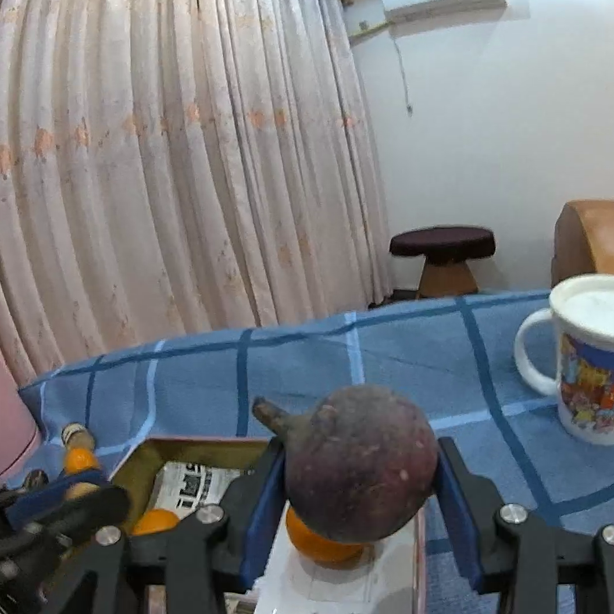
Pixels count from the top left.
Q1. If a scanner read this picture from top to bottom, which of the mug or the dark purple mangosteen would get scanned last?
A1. the dark purple mangosteen

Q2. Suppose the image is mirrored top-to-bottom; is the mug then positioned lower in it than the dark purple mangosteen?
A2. yes

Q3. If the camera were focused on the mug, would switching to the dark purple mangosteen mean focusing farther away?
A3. no

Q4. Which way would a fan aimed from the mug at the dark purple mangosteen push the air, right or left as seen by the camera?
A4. left

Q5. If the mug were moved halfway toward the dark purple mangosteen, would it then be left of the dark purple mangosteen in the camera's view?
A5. no

